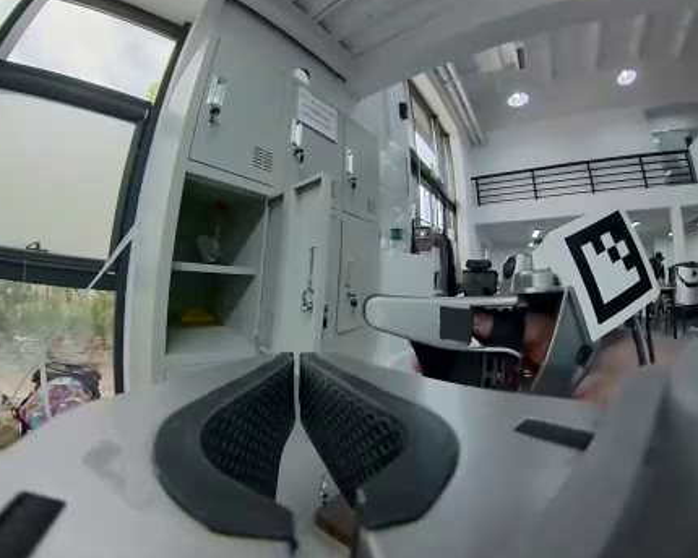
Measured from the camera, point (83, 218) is 673 mm away.
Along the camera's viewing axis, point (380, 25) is 1229 mm out.
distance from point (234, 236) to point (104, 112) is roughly 983 mm
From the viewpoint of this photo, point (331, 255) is 858 mm away.
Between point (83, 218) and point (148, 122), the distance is 569 mm.
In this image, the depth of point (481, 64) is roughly 3876 mm.
